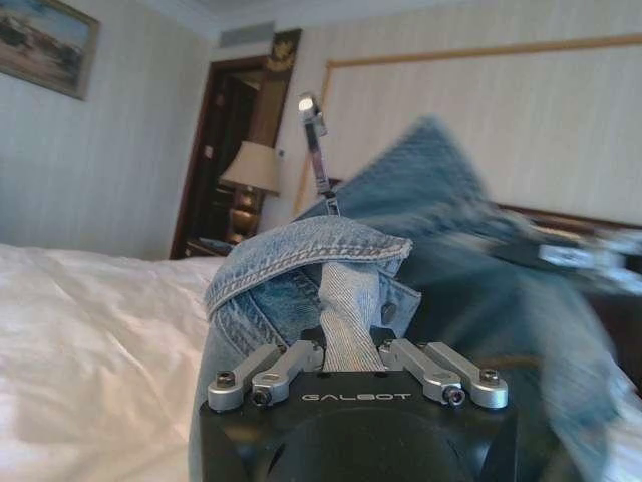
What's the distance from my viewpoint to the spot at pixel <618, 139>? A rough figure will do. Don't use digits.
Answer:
One hundred seventy centimetres.
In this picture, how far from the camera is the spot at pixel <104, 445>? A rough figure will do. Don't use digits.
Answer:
Forty-eight centimetres.
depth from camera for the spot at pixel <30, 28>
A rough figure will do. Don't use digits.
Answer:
Two hundred sixty-five centimetres.
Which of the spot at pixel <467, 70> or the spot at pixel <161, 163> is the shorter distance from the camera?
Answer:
The spot at pixel <467, 70>.
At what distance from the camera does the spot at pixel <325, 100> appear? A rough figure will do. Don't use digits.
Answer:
Two hundred seventy centimetres.
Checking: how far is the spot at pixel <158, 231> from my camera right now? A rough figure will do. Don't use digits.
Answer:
Three hundred sixty-three centimetres.
